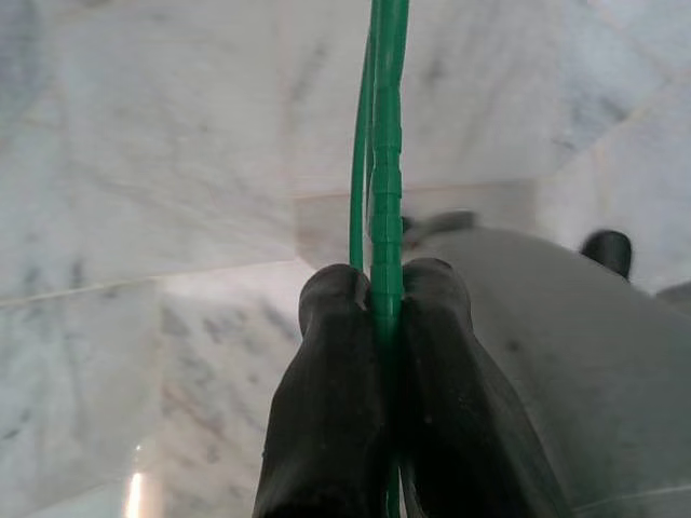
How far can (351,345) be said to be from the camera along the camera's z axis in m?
0.066

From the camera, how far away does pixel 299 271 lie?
0.628m

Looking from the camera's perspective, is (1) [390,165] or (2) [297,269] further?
(2) [297,269]

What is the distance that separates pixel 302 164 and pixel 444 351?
1.863 feet

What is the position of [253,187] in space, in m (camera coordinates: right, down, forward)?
(-0.137, -0.110, 0.612)

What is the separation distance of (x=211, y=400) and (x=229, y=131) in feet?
1.328

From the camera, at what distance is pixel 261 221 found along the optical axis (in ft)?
2.031

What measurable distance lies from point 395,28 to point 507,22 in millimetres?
579

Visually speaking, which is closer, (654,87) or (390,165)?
(390,165)

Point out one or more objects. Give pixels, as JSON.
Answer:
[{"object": "thin green wire hanger", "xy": [385, 162]}]

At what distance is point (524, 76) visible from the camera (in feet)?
1.871

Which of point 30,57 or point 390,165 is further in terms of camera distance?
point 30,57

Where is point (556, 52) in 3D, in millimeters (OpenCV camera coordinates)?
(271, -279, 562)

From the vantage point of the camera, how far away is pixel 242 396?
2.166 ft

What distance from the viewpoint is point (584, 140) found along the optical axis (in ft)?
1.919

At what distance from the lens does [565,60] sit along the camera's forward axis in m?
0.564

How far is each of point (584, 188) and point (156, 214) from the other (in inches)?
23.93

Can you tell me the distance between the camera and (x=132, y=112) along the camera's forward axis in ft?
1.979
